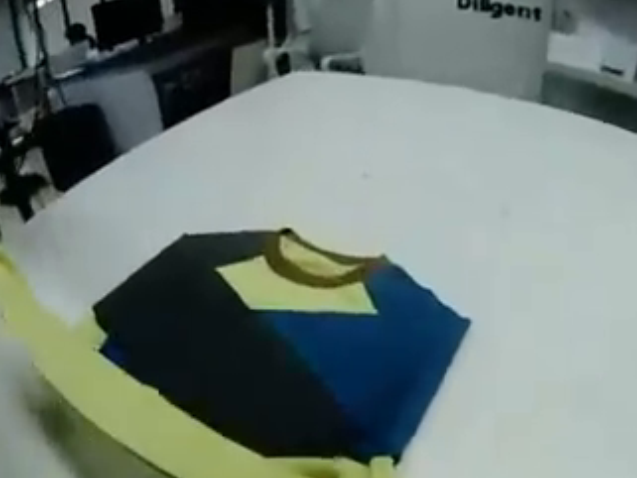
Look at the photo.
[request] Which is closer: the spot at [201, 419], the spot at [308, 169]? Answer in JSON.
[reply] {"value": "spot at [201, 419]"}
[request] What distance separates the spot at [32, 469] from the camera? Give it in mm. Answer in JSON.
[reply] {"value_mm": 251}
[request] Distance of the spot at [264, 401] from the lens? Give it in mm. Answer in JSON.
[reply] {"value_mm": 298}
[request] Need to know if the spot at [505, 18] is further from the camera than the spot at [368, 399]. Answer in JSON.
[reply] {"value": true}
[request] Estimate the real-world distance between the spot at [32, 469] and the spot at [264, 401]. Give it in mm. Answer in JSON.
[reply] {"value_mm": 217}
[request] How long would a straight line from the spot at [368, 399] to the spot at [308, 169] be? Give it in mm. Answer in JSON.
[reply] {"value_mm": 404}
